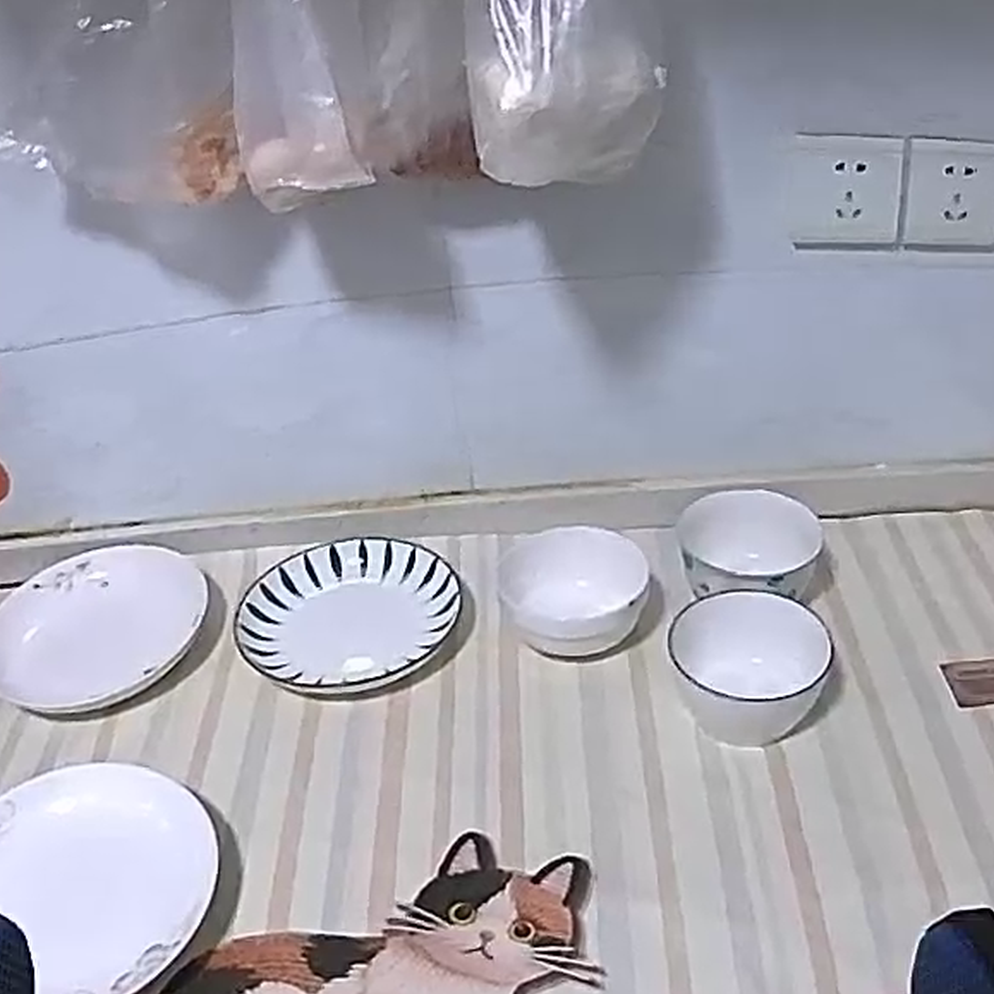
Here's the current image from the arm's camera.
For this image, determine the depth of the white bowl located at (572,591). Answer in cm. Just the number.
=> 78.2
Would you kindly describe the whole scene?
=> Mostly white plates and bowls rest on a striped covering, with a picture of a calico cat near the bottom of the view. Behind them is a pale wall with clear plastic bags hanging in front of it and electrical sockets on the right. Dark shapes intrude at the lower left and lower right edges of the photo.
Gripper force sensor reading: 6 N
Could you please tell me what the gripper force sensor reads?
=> The gripper force sensor reads 6 N.
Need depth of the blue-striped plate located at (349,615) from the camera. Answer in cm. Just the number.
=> 83.8
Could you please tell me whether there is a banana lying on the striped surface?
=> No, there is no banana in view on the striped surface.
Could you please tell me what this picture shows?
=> It shows several plates and bowls set out on a striped surface with a cat picture, in front of a pale wall.
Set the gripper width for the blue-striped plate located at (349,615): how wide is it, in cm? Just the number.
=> 18.5
